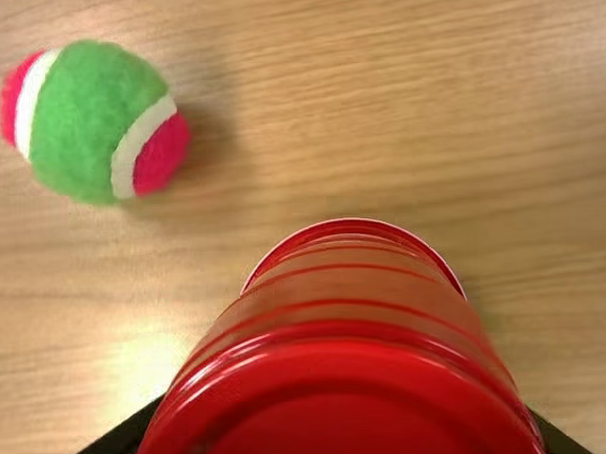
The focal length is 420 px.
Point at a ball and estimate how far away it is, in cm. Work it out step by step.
Location: (91, 116)
Edge pixels: (33, 171), (157, 73)
Size in the image = √((157 - 33)² + (171 - 73)²) = 158 px
True size ≈ 6.1 cm
Depth = focal length × true size / size in the image = 420 × 6.1 / 158 = 16.2 cm
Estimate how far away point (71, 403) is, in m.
0.207
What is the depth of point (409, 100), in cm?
20.4
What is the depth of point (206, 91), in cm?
20.7
